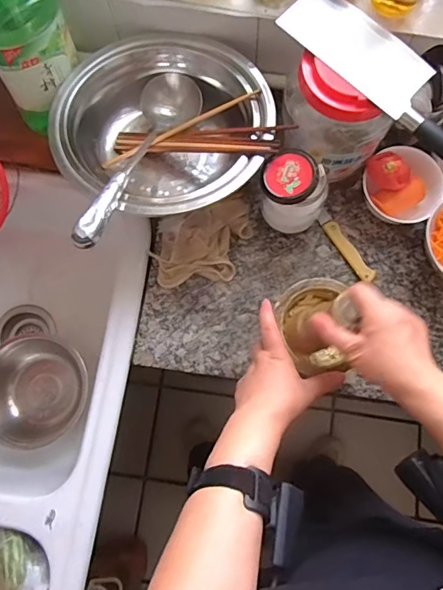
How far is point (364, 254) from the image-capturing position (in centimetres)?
65.9

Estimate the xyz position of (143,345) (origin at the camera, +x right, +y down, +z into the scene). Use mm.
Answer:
(-105, 67, 638)

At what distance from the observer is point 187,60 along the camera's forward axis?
57.5cm

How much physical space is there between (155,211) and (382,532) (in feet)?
1.369

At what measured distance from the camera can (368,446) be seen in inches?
49.72

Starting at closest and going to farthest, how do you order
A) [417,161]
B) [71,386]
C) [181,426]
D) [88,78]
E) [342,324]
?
[342,324], [88,78], [417,161], [71,386], [181,426]

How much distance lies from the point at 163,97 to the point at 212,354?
1.189 ft

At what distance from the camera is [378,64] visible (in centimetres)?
50.2

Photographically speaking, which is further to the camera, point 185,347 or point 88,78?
point 185,347

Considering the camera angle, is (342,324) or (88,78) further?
(88,78)

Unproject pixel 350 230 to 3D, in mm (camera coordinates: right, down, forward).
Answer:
(187, -94, 664)

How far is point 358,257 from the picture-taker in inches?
25.57

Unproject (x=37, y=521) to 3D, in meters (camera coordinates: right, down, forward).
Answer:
(-0.224, 0.277, 0.593)

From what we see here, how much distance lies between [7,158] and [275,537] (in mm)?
591

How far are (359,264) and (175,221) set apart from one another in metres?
0.264

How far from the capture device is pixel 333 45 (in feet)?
1.658

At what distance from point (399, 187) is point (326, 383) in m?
0.287

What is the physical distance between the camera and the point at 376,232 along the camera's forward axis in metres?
0.661

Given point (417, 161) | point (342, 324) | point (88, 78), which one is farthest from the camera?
point (417, 161)

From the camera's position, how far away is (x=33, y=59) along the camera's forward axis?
0.550 metres

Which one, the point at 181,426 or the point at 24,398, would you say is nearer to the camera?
the point at 24,398

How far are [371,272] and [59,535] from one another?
522 millimetres

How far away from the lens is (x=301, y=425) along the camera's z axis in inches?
51.70
